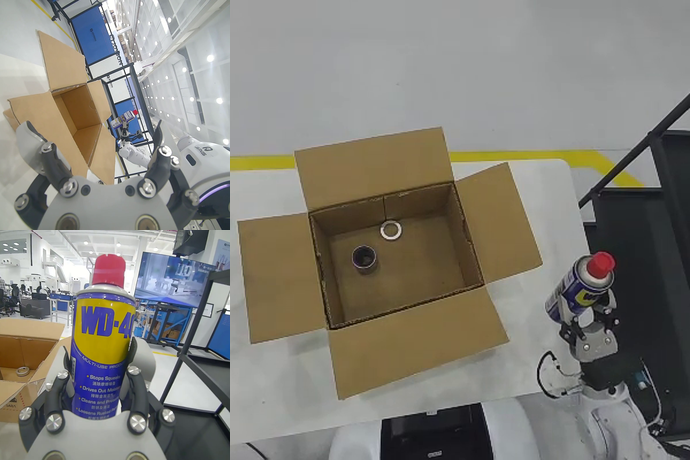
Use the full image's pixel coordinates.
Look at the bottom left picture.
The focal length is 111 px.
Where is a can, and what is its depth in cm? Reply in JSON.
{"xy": [102, 341], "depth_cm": 8.6}
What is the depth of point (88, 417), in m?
0.104
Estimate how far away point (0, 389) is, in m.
0.196
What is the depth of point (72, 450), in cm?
4.7
